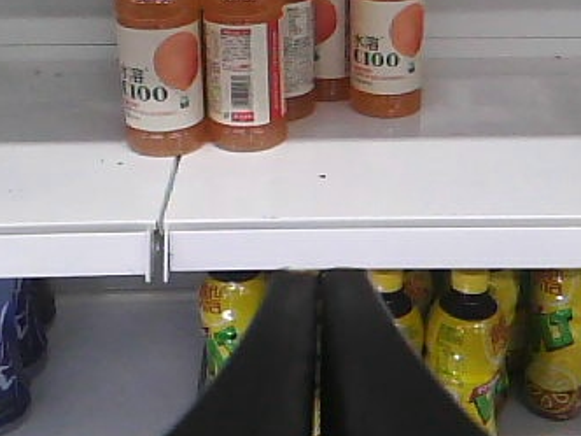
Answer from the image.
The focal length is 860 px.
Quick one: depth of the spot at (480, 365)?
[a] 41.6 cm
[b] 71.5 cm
[b] 71.5 cm
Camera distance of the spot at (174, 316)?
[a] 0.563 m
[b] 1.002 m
[b] 1.002 m
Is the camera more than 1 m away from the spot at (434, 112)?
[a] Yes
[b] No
[b] No
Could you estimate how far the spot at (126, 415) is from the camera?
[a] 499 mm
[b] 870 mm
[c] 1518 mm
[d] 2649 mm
[b] 870 mm
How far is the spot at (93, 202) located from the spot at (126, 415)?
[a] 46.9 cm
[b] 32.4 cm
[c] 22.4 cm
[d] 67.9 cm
[b] 32.4 cm
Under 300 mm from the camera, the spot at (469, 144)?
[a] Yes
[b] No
[b] No
